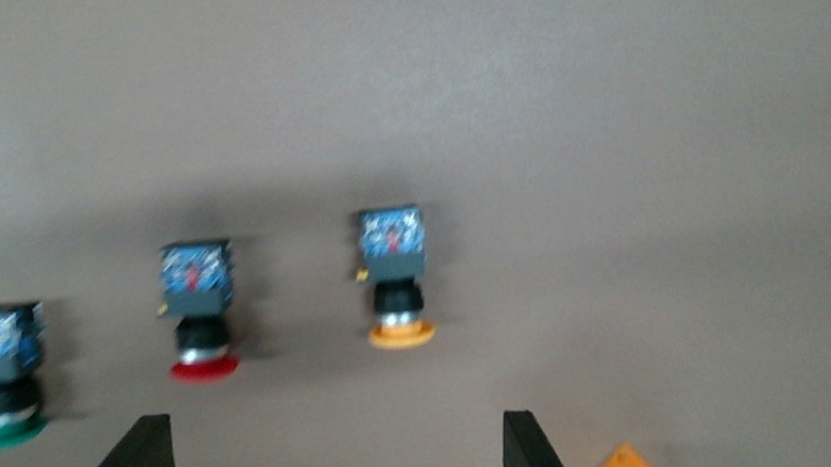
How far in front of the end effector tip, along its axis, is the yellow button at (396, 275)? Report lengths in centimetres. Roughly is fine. roughly 16cm
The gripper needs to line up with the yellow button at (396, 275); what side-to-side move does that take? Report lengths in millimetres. right: 25mm
